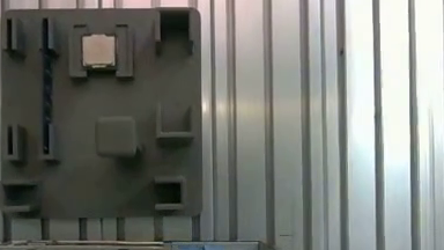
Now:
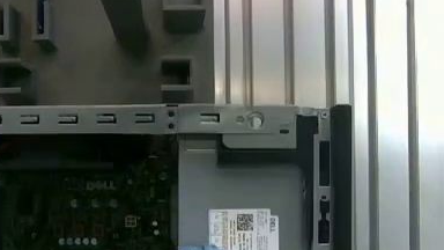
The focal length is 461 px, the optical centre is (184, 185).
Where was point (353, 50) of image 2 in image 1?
[327, 160]
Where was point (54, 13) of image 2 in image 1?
[58, 129]
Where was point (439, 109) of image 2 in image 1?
[403, 212]
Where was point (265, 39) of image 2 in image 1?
[248, 151]
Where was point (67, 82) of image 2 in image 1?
[70, 192]
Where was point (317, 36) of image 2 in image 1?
[295, 148]
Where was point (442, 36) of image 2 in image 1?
[406, 147]
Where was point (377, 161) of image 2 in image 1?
out of view
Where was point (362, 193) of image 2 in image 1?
out of view
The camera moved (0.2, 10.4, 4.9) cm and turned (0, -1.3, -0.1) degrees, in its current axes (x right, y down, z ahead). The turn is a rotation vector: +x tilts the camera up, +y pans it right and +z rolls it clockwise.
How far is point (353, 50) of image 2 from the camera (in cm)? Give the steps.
Match in image 1: (327, 160)
Lens distortion: small
Without the rotation = (327, 160) rotated by (0, 1.3, 0.1) degrees = (339, 160)
Disparity in y = 160 - 50 = 110 px
Pixels from centre = 160 - 185 = -25 px
Depth = (focal length * move down - pixels from centre * move ahead) / disparity = (461 * 10.4 - (-25) * 4.9) / 110 = (4794.4 - (-122.5)) / 110 = 4916.9 / 110 = 44.7 cm
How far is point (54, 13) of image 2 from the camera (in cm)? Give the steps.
Match in image 1: (58, 129)
Lens distortion: small
Without the rotation = (58, 129) rotated by (0, 1.3, 0.1) degrees = (69, 129)
Disparity in y = 129 - 13 = 116 px
Pixels from centre = 129 - 185 = -56 px
Depth = (focal length * move down - pixels from centre * move ahead) / disparity = (461 * 10.4 - (-56) * 4.9) / 116 = (4794.4 - (-274.4)) / 116 = 5068.8 / 116 = 43.7 cm
